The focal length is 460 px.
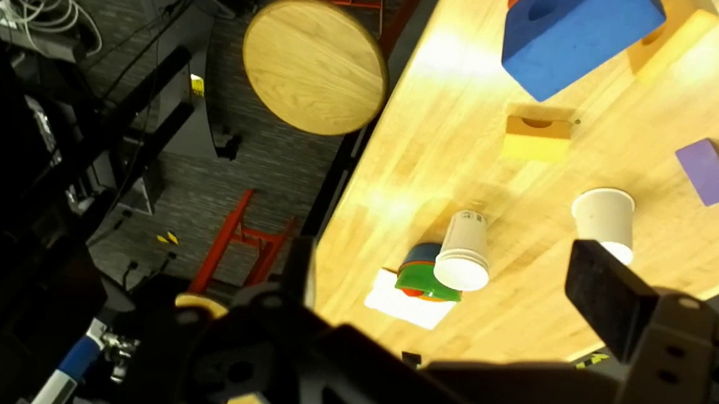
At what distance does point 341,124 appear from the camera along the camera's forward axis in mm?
1117

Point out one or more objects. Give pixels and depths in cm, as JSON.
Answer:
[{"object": "white cup", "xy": [604, 221], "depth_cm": 62.3}, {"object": "purple block", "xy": [710, 172], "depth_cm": 55.6}, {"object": "orange arch", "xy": [538, 141], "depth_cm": 58.7}]

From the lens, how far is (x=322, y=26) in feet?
3.077

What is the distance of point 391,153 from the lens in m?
0.732

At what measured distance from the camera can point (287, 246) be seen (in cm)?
247.8

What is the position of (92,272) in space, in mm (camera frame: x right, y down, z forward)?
(-963, 254, 1663)

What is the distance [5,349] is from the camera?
1257 mm

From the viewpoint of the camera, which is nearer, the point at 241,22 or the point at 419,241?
the point at 419,241

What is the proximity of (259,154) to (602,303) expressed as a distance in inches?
87.67

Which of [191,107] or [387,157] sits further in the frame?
[191,107]

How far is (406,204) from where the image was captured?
811mm

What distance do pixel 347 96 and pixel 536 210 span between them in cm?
51.0

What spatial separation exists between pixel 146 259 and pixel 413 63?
129.21 inches

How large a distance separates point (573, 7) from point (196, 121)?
193.9 cm

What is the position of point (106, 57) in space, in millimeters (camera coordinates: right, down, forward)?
(-1112, -637, 2035)

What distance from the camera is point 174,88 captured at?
6.126 feet

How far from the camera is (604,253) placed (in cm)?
14.3

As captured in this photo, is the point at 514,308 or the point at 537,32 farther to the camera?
the point at 514,308
